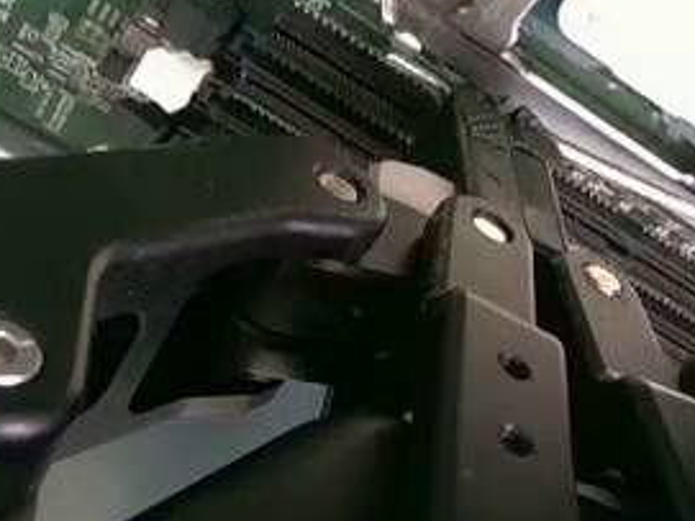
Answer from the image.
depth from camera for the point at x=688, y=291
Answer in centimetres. 17.4
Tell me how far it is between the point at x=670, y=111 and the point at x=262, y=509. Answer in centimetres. 9.9
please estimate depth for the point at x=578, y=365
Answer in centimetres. 10.8
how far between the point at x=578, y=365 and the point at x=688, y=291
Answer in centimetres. 7.5
